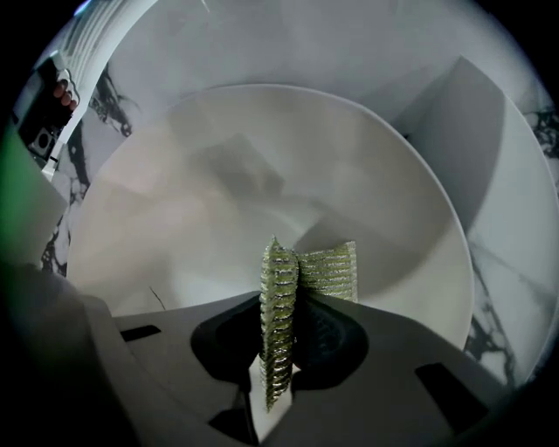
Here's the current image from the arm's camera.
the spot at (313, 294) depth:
89 millimeters
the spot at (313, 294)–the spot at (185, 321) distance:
81 millimeters
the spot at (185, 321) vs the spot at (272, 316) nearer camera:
the spot at (185, 321)
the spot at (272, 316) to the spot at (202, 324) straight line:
44 millimeters
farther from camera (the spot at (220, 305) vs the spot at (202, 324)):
the spot at (220, 305)
